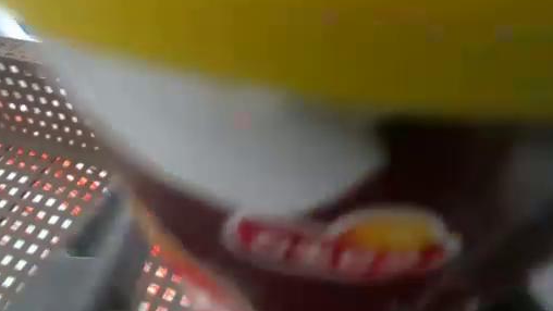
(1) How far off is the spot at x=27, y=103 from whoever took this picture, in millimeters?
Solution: Around 251 millimeters.
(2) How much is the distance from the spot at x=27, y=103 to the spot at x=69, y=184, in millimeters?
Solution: Around 64 millimeters.
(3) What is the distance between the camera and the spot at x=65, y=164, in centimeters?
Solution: Around 27 centimeters.
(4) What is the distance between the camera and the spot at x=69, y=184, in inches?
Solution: Around 10 inches.
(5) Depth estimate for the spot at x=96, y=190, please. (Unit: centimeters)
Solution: Around 25 centimeters.
